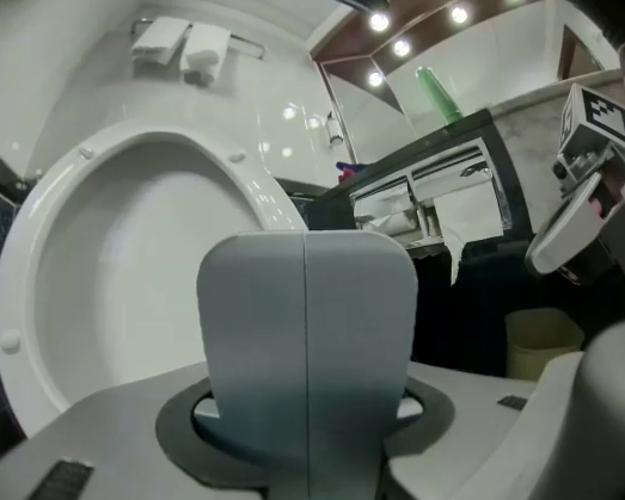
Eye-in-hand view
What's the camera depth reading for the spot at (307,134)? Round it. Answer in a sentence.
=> By my estimate, the spot at (307,134) is 70 cm from the camera.
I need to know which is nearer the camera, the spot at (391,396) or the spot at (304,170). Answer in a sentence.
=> Of the spot at (391,396) and the spot at (304,170), the shallower in depth is the spot at (391,396).
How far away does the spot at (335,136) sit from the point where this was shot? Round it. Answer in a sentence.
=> In camera coordinates, the spot at (335,136) has a depth of 72 cm.
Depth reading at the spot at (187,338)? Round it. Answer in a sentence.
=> From where the picture was taken, the spot at (187,338) is about 14 cm away.
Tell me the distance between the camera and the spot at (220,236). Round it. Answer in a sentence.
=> In camera coordinates, the spot at (220,236) has a depth of 19 cm.
